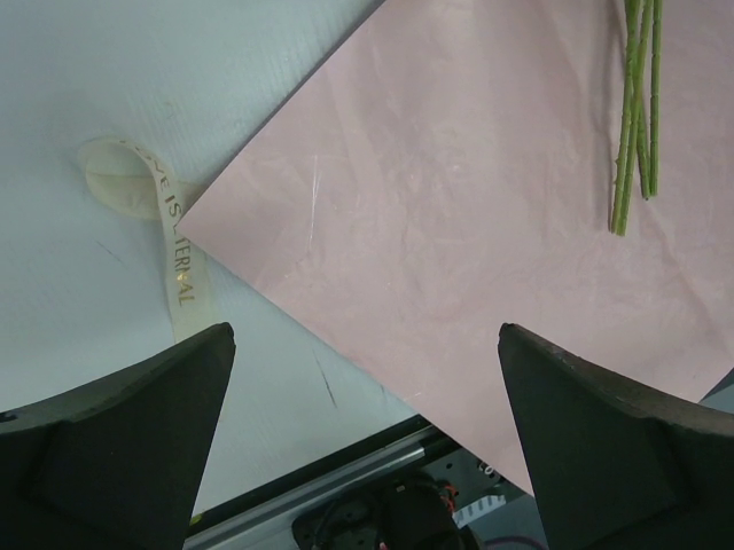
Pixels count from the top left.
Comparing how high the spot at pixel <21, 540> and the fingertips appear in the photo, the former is lower.
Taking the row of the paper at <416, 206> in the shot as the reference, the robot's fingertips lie below it.
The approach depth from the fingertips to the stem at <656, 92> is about 23.7 centimeters.
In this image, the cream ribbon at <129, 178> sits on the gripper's left.
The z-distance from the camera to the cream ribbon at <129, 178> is 24.7 centimeters.
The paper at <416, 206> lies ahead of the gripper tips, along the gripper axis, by 15.5 centimeters.
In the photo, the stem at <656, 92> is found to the right of the gripper.
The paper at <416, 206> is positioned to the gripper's right.
